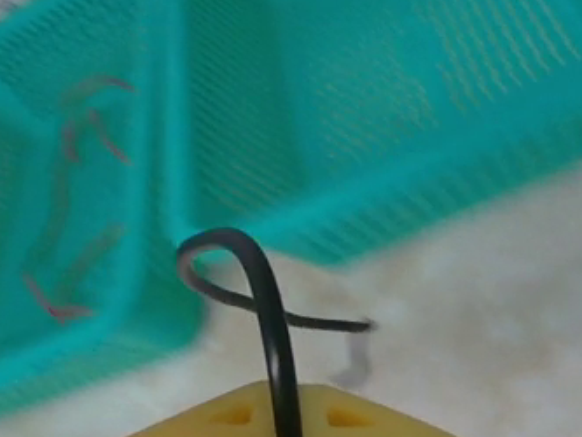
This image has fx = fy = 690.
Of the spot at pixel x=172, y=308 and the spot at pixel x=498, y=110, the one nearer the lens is the spot at pixel x=498, y=110.
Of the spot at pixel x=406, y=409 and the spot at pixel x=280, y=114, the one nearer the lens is the spot at pixel x=406, y=409.
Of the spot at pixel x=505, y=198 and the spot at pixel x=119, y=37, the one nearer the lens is the spot at pixel x=505, y=198.
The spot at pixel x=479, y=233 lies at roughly 366mm from the camera.
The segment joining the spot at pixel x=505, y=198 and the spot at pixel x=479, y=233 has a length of 24mm.
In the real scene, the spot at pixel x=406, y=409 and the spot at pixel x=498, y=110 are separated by 155mm, point to point.
